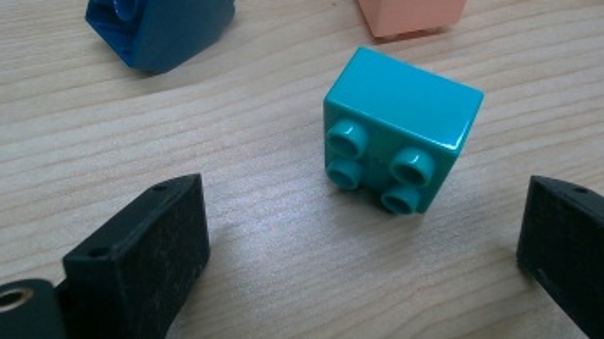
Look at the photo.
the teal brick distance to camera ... 8.3 centimeters.
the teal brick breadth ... 3.1 centimeters.
